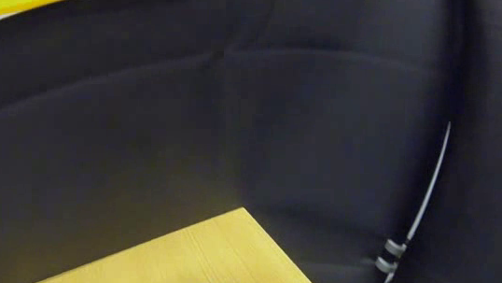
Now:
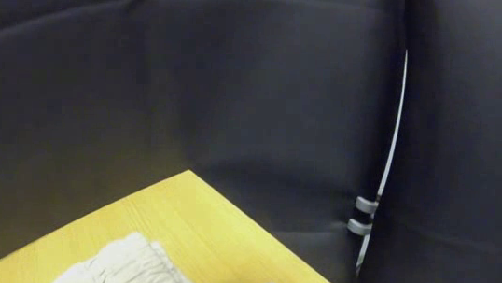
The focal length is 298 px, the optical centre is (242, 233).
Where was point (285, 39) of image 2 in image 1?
[345, 96]
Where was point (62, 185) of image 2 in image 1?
[129, 214]
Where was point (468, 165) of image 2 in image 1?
[489, 227]
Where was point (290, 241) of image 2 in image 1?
[321, 271]
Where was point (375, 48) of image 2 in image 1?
[424, 105]
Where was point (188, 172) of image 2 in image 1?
[241, 209]
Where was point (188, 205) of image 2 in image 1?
[237, 237]
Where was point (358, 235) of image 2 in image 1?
[383, 272]
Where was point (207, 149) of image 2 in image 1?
[261, 191]
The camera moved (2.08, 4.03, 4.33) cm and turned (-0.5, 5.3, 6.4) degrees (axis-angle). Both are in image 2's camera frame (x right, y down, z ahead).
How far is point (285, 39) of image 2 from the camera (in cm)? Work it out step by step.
In image 1: (345, 96)
Lens distortion: too large to triangulate
Depth ~ 23.4 cm
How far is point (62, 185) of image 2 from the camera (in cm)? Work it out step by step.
In image 1: (129, 214)
Lens distortion: too large to triangulate
Depth ~ 23.8 cm
